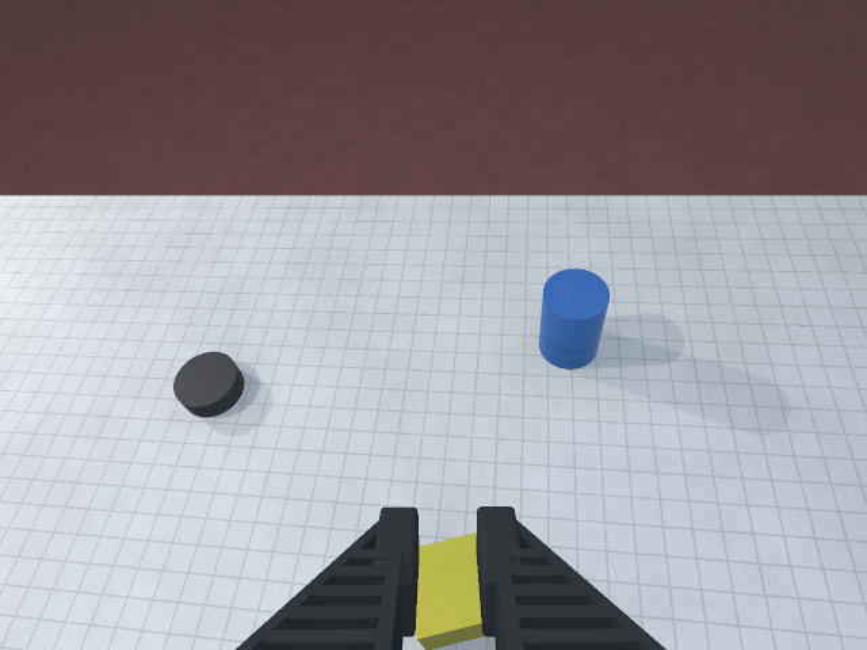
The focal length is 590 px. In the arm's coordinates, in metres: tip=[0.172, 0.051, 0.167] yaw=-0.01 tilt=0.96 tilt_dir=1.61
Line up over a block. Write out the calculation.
Block: at (449, 593)
Where the gripper would land if lowered vertically: (472, 623)
Gap right in the picture ≈ -0.008 m
Gap up in the picture ≈ 0.010 m
Picture right, in the arm's axes = (cos(yaw), sin(yaw)) = (cos(-0.01), sin(-0.01)) = (1.000, -0.010)
Picture up, in the arm's axes = (-sin(yaw), cos(yaw)) = (0.010, 1.000)
Move = gap right × picture right + gap up × picture up = -0.008 × (1.000, -0.010) + 0.010 × (0.010, 1.000) = (-0.008, 0.010) m
Target = tip + move = (0.172, 0.051) + (-0.008, 0.010) = (0.164, 0.061) m
Length of the move = √((-0.008)² + 0.010²) = 0.013 m
Lined up already (within 0.02 m)? 0.013 < 0.02, so yes
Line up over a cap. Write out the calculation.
Cap: at (209, 385)
Where the gripper would land if lowered vertically: (472, 623)
Gap right in the picture ≈ -0.133 m
Gap up in the picture ≈ 0.117 m
Picture right, in the arm's axes = (cos(yaw), sin(yaw)) = (cos(-0.01), sin(-0.01)) = (1.000, -0.010)
Picture up, in the arm's axes = (-sin(yaw), cos(yaw)) = (0.010, 1.000)
Move = gap right × picture right + gap up × picture up = -0.133 × (1.000, -0.010) + 0.117 × (0.010, 1.000) = (-0.132, 0.118) m
Target = tip + move = (0.172, 0.051) + (-0.132, 0.118) = (0.040, 0.169) m
Length of the move = √((-0.132)² + 0.118²) = 0.177 m
Lined up already (within 0.02 m)? 0.177 ≥ 0.02, so no
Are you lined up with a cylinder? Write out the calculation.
Cylinder: at (572, 317)
Where the gripper would land if lowered vertically: (472, 623)
Gap right in the picture ≈ 0.052 m
Gap up in the picture ≈ 0.125 m
Picture right, in the arm's axes = (cos(yaw), sin(yaw)) = (cos(-0.01), sin(-0.01)) = (1.000, -0.010)
Picture up, in the arm's axes = (-sin(yaw), cos(yaw)) = (0.010, 1.000)
Move = gap right × picture right + gap up × picture up = 0.052 × (1.000, -0.010) + 0.125 × (0.010, 1.000) = (0.053, 0.124) m
Target = tip + move = (0.172, 0.051) + (0.053, 0.124) = (0.225, 0.175) m
Length of the move = √(0.053² + 0.124²) = 0.135 m
Lined up (within 0.02 m)? 0.135 ≥ 0.02, so no
